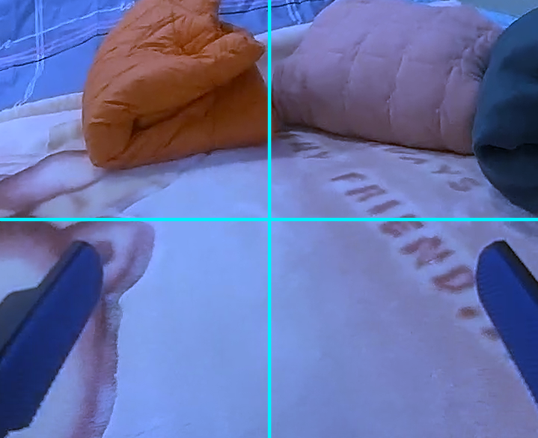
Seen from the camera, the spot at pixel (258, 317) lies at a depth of 31.2 centimeters.
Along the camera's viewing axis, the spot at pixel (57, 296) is 9.5 centimeters out.
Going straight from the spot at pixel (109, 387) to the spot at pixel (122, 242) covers 14.0 centimeters.
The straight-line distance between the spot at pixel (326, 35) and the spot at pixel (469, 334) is 41.9 centimeters.
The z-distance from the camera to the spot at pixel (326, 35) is 54.8 centimeters.
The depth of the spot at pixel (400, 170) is 42.2 centimeters.
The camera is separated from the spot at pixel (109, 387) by 28.1 centimeters.
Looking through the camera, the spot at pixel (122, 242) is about 38.4 centimeters away.
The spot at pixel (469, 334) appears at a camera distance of 27.1 centimeters.
